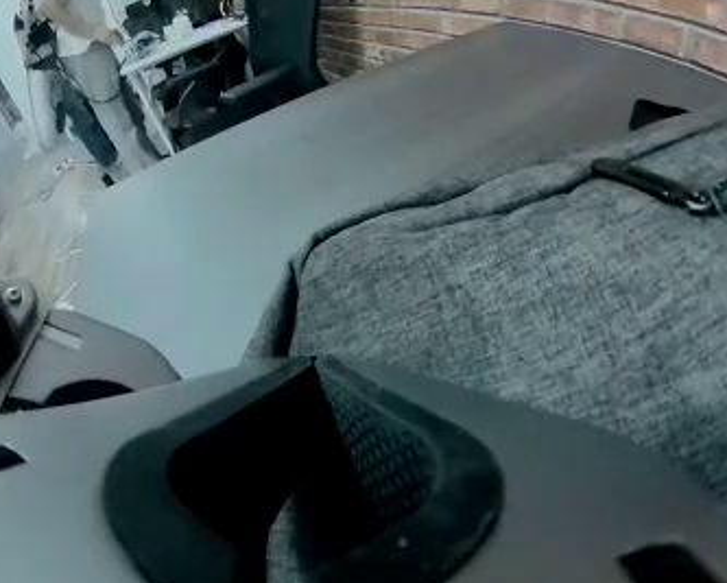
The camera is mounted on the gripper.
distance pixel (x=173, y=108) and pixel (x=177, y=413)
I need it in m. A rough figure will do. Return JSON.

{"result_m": 1.86}

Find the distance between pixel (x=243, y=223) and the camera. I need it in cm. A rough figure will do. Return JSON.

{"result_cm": 26}

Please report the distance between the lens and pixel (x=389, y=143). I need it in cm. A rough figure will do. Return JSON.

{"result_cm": 30}

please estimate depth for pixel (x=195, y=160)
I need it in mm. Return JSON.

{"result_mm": 352}

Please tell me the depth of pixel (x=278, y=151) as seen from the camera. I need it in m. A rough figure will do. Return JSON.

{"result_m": 0.33}

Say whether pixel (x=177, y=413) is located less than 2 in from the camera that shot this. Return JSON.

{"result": false}

